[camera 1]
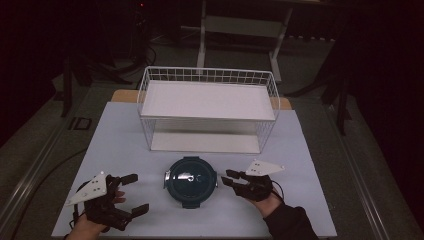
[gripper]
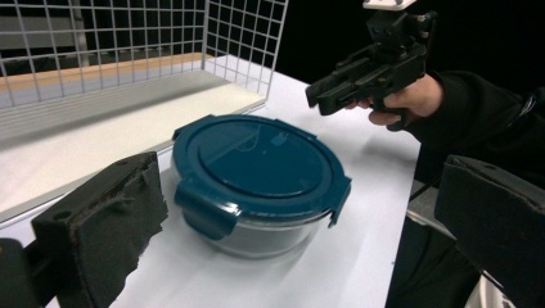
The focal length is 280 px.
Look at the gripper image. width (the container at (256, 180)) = 13.5 cm
